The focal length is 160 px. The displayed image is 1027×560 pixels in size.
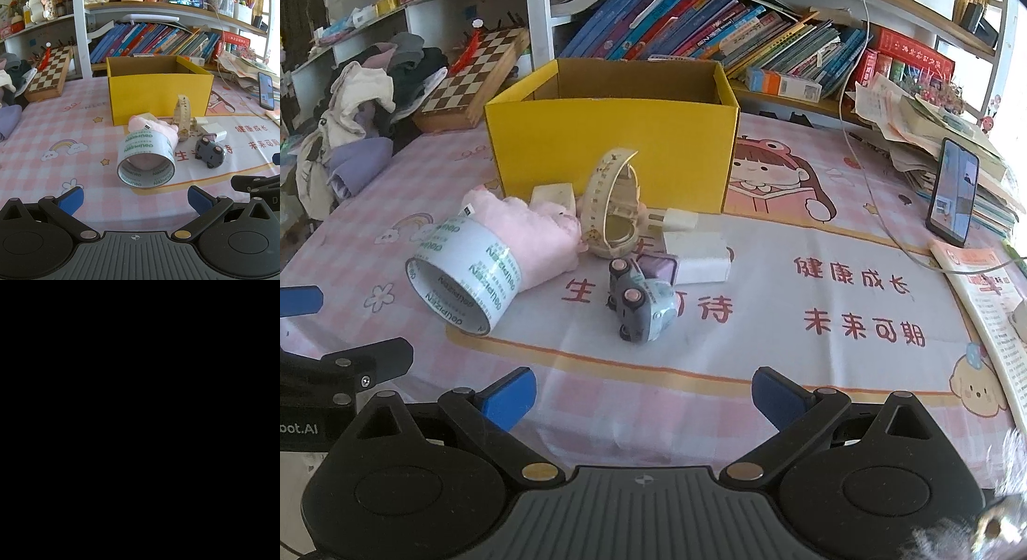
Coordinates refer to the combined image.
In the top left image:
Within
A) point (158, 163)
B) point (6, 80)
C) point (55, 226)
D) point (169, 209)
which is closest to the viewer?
point (55, 226)

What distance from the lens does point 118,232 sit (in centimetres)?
5.9

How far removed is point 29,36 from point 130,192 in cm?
104.0

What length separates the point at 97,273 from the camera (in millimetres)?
37

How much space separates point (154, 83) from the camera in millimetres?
311

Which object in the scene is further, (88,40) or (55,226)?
(88,40)

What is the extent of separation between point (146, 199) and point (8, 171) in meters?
0.296

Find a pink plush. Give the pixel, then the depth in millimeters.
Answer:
(157,127), 238 millimeters

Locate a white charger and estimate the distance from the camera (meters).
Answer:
(213, 131), 0.308 meters

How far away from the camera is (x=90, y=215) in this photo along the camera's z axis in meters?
0.204

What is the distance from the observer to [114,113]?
13.46 inches

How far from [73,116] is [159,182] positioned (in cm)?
29.3

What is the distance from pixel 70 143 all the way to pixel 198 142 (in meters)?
0.257

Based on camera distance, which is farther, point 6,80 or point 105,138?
point 6,80

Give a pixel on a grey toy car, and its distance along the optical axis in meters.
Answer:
(211, 152), 0.259 meters

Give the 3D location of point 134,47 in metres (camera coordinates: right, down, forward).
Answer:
(-0.023, -0.420, 0.641)

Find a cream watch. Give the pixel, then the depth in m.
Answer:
(183, 116), 0.280 m

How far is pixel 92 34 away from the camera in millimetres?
538

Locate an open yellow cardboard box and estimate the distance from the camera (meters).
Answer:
[159,95], 0.331 meters

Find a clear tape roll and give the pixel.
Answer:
(146, 160)

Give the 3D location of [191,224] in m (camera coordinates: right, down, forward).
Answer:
(0.024, 0.039, 0.064)

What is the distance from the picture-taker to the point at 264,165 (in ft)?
0.884

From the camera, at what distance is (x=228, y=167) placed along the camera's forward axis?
0.269 m
